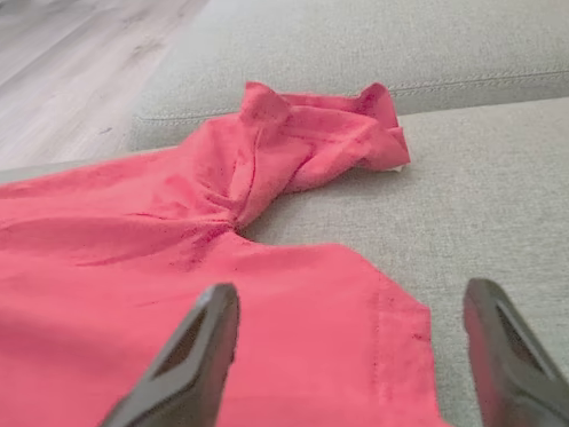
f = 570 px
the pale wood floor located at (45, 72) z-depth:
2.030 m
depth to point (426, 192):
0.289 m
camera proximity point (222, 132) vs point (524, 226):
point (524, 226)
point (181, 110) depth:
0.587 m
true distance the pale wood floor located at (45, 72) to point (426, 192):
2.003 m
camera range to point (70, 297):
0.223 m
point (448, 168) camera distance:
0.308 m
